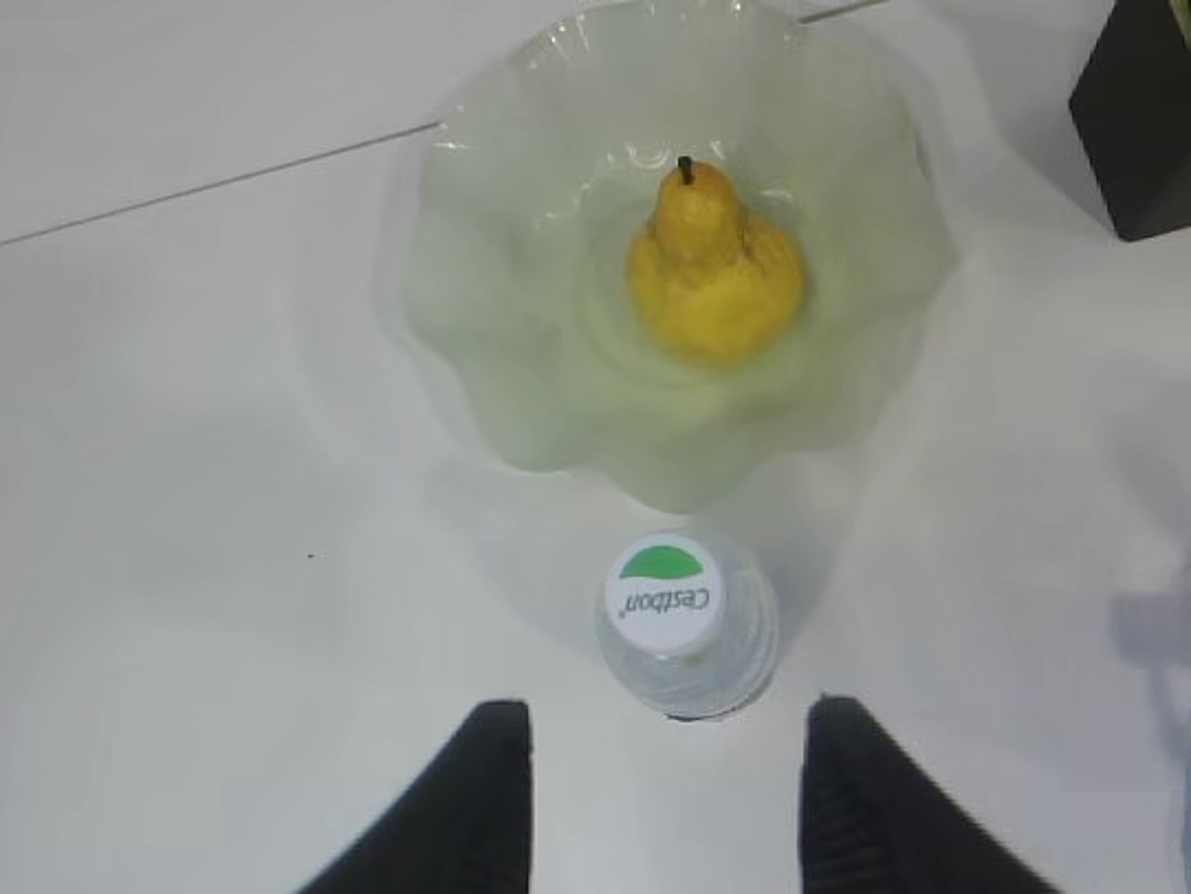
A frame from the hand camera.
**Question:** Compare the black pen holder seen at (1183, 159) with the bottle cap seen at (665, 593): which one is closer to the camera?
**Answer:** bottle cap

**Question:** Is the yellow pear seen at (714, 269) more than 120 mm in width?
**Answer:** No.

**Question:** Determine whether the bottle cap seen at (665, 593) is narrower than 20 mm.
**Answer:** No.

